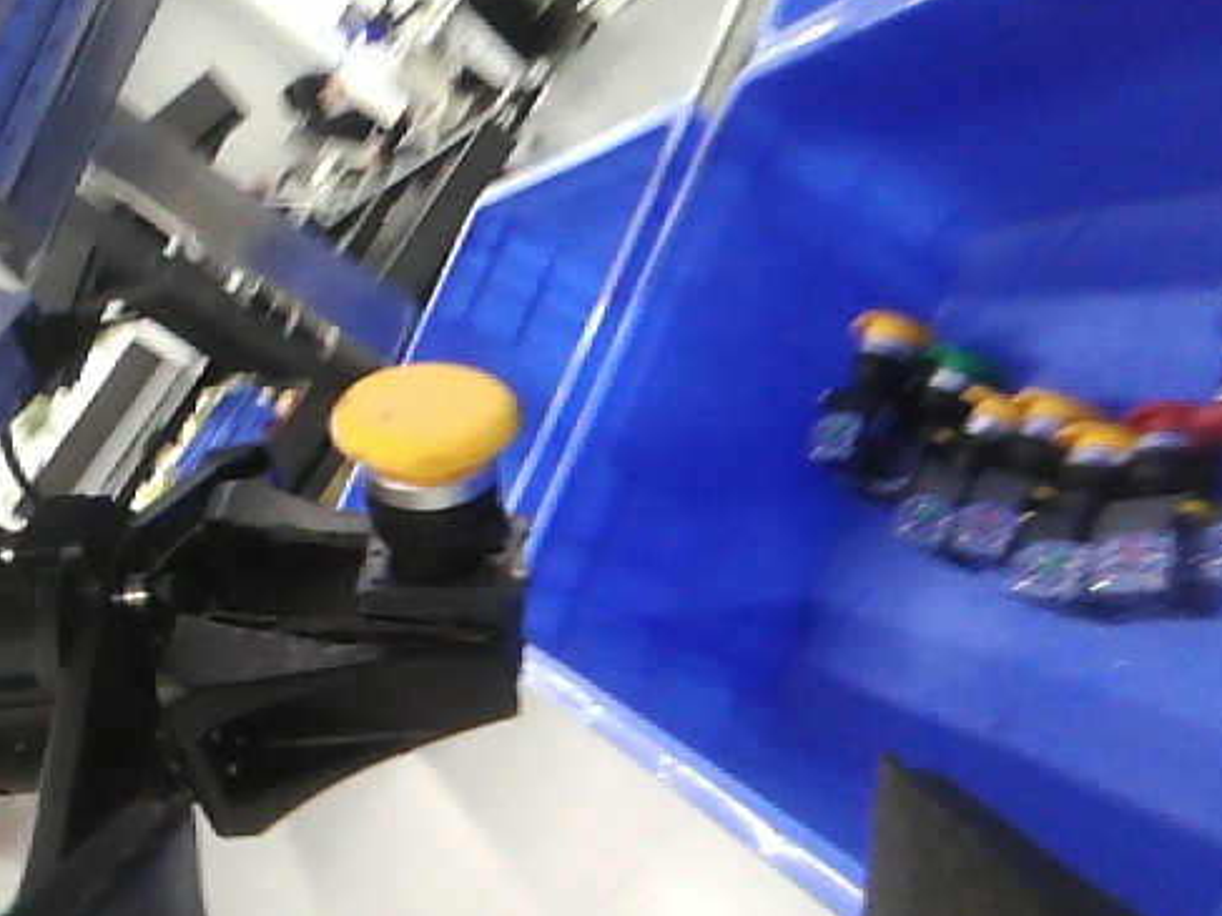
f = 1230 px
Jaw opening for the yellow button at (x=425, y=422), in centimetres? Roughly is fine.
4 centimetres
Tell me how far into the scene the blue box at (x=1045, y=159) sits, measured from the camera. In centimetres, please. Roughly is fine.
55 centimetres
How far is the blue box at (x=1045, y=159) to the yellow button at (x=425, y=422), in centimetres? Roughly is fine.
42 centimetres
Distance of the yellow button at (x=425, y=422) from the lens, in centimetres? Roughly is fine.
25 centimetres
